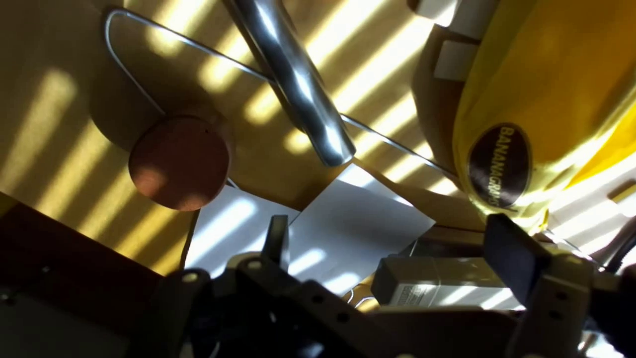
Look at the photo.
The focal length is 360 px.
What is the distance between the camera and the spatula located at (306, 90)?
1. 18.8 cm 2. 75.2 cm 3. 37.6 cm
1
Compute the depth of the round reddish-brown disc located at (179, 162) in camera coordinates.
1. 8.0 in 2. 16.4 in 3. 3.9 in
1
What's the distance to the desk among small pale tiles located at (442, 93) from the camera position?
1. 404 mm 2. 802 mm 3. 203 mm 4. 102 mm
3
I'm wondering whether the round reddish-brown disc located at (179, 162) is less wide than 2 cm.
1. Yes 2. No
2
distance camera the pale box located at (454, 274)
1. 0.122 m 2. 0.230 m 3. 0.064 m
2
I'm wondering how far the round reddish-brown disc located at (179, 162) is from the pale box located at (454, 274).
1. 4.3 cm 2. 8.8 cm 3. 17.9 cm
3
